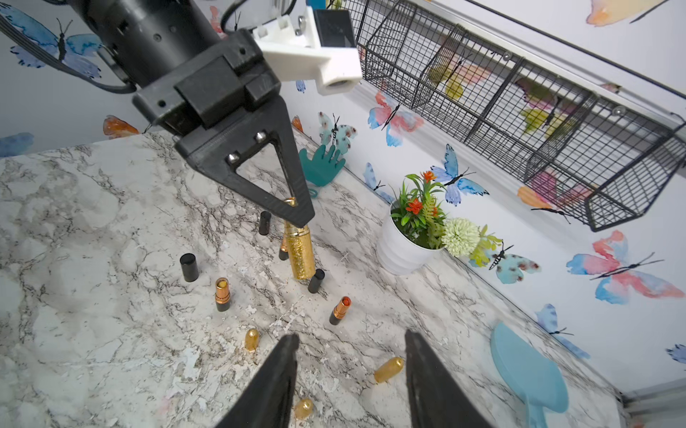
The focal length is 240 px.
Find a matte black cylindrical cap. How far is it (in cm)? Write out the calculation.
Position in the image: (189, 266)
Edge pixels: (186, 253), (193, 281)
Apparent size = sqrt((193 - 186)**2 + (281 - 253)**2) = 29 px
Real size ~ 4.5 cm
Distance from the camera = focal length * real size / apparent size = 240 * 4.5 / 29 = 37.2 cm
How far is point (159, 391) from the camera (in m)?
0.283
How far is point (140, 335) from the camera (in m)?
0.311
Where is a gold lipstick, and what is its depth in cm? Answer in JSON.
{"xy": [222, 295], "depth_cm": 33.1}
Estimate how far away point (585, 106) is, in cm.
38.2
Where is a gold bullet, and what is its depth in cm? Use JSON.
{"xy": [391, 367], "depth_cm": 33.3}
